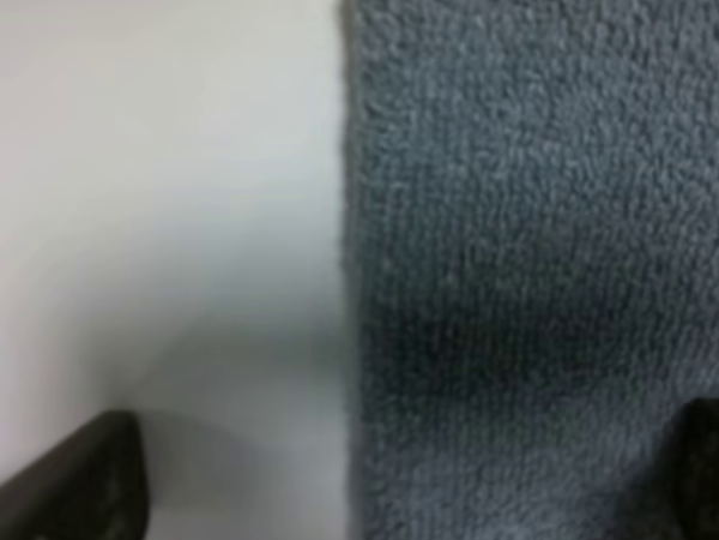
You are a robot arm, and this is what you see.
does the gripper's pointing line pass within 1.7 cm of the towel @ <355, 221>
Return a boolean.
False
